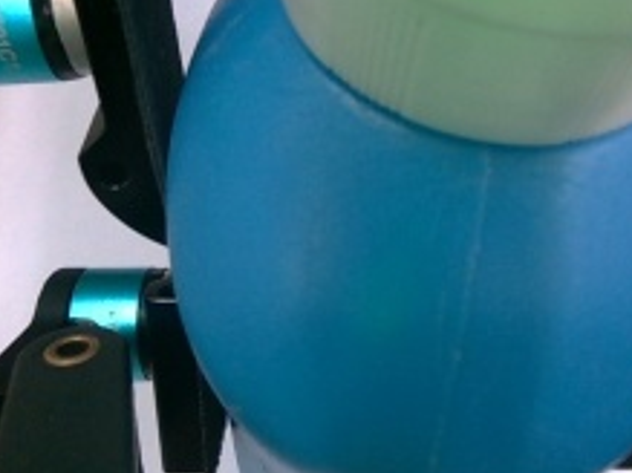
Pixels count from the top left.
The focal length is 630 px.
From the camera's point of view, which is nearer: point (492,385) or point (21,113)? point (492,385)
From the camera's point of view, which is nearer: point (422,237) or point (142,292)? point (422,237)
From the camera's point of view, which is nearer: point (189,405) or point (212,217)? point (212,217)
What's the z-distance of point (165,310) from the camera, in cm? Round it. 7
